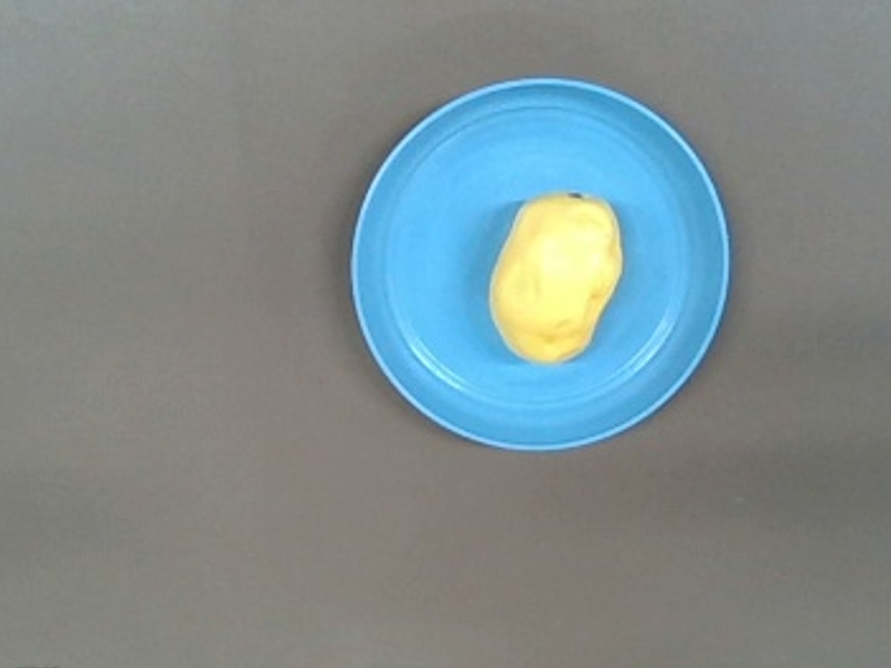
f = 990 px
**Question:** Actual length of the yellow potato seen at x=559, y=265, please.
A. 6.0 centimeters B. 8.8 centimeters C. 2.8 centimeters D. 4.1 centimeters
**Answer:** B.

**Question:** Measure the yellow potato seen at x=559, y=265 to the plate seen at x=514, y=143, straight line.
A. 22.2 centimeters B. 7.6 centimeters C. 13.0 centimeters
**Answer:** B.

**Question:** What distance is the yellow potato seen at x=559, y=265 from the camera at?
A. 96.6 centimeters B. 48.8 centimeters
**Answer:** B.

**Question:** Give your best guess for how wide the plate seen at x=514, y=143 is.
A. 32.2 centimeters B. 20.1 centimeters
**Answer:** B.

